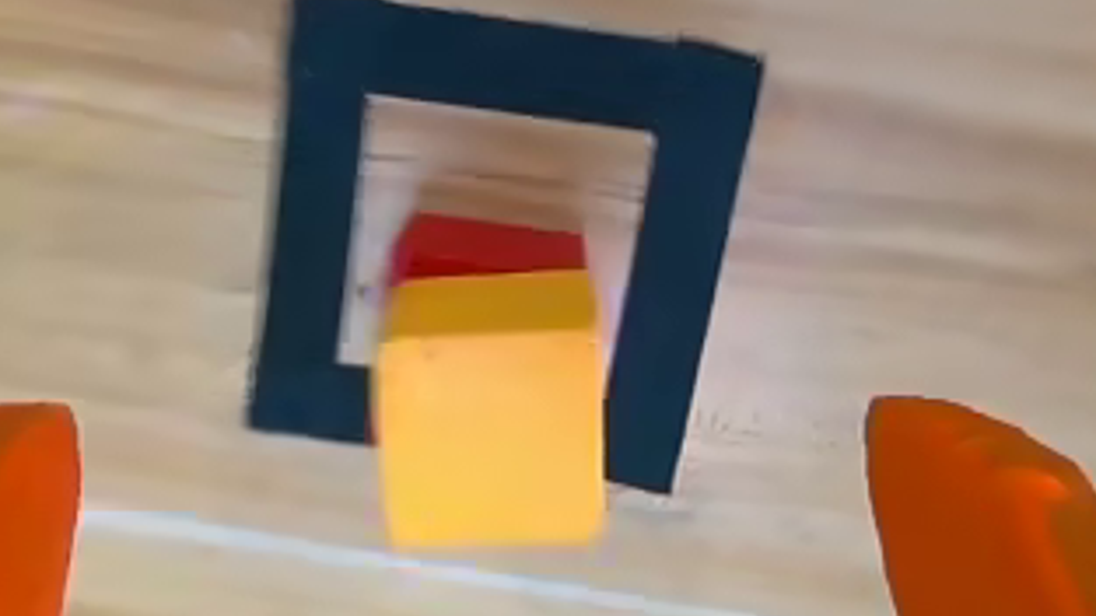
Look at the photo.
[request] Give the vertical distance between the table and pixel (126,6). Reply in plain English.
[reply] It's 0.0 centimeters up.
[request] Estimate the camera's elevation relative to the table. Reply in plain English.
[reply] It's 30.1 centimeters up.
